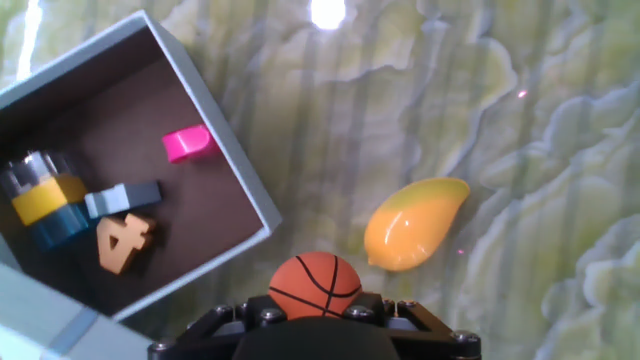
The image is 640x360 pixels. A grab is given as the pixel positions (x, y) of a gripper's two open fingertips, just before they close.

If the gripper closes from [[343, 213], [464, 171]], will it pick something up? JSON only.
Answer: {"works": false, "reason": "slips"}

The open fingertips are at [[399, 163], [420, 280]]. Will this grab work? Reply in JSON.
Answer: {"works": true}

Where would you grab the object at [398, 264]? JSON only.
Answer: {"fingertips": [[369, 190], [448, 244]]}

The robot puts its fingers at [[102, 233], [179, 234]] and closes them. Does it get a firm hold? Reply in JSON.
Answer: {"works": false, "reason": "misses"}

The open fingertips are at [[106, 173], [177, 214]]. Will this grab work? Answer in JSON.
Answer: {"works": false, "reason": "blocked"}

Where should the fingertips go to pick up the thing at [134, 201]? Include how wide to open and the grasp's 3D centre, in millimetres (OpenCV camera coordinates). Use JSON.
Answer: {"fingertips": [[134, 153], [150, 233]], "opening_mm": 57, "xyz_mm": [-126, 13, 316]}

